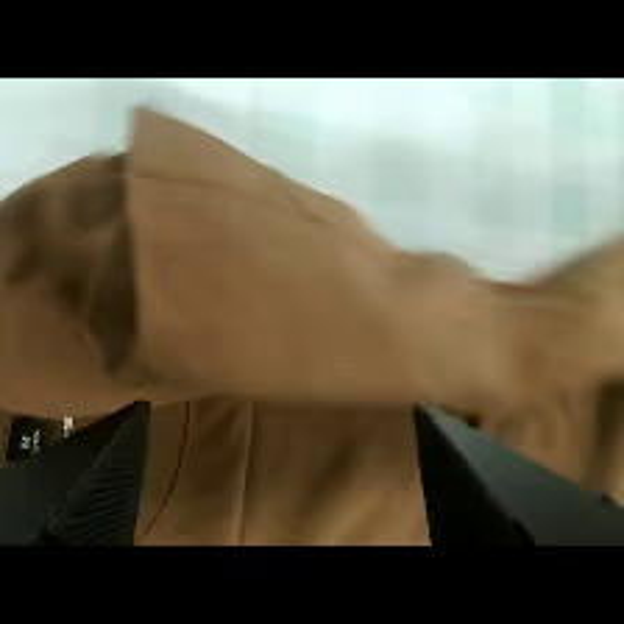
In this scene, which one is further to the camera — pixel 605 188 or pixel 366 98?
pixel 605 188

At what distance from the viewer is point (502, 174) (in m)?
0.422

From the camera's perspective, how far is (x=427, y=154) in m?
0.389

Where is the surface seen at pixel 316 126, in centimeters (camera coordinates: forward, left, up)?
(34.8, -1.3, 10.2)

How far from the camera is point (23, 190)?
266 mm

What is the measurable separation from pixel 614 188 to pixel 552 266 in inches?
3.71

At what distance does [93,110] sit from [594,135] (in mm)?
357

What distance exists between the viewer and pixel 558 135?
454 mm

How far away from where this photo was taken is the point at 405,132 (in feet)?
1.248

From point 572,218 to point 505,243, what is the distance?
2.81 inches

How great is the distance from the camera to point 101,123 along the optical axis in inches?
11.36

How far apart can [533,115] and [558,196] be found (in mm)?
56

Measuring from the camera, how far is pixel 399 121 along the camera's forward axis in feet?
1.243

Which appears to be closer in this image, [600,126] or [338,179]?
[338,179]

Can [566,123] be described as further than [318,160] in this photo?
Yes

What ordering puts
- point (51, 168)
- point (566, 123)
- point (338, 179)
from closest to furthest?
point (51, 168) → point (338, 179) → point (566, 123)

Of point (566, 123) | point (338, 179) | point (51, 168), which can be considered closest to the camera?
point (51, 168)

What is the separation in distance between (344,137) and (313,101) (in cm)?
2.5

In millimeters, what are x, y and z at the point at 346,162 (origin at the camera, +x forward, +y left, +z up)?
(358, -30, 86)

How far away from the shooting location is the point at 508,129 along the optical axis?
1.400 feet

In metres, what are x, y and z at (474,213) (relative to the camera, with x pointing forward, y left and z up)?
(0.407, -0.112, 0.067)

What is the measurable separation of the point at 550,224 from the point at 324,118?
0.609 ft

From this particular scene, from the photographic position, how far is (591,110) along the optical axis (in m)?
0.474
